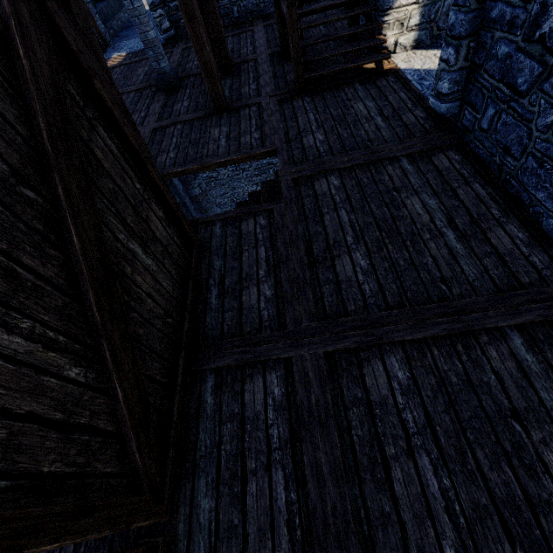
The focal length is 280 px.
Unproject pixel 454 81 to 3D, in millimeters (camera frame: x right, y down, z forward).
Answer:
(2625, -2872, 4124)

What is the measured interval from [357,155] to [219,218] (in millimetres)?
2503

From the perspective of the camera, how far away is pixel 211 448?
257 centimetres

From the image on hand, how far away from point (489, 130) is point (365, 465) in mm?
4401

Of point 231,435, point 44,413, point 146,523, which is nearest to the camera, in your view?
point 44,413

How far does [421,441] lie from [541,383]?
116 cm

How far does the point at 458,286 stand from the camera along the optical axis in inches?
120

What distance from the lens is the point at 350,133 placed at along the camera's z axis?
511cm

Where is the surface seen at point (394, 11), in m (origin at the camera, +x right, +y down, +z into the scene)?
(2.51, -5.63, 5.95)

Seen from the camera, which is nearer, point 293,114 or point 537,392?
point 537,392

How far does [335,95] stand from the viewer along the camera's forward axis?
238 inches

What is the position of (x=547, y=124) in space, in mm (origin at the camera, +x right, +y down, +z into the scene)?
(2863, -1609, 2961)

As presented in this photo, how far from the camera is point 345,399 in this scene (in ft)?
8.52

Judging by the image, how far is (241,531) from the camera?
7.21 ft

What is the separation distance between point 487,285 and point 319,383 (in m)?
2.10

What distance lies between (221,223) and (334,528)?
3766 mm

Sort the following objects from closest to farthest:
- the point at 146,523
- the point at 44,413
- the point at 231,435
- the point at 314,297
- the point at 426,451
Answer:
the point at 44,413
the point at 146,523
the point at 426,451
the point at 231,435
the point at 314,297

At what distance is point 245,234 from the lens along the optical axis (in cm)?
411

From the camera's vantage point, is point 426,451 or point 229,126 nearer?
point 426,451

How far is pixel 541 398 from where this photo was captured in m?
2.34

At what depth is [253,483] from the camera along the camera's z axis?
236cm

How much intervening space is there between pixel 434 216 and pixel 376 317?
172 centimetres

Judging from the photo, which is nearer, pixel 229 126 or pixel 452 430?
pixel 452 430
